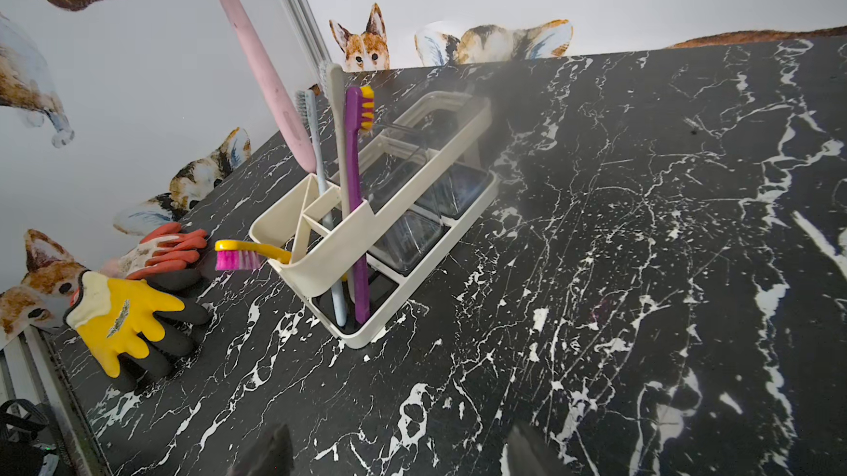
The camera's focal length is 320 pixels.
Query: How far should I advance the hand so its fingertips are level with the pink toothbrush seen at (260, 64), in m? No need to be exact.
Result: 0.15m.
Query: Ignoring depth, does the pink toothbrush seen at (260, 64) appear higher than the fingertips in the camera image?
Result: Yes.
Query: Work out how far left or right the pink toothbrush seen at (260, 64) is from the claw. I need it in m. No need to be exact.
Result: Left: 0.08m.
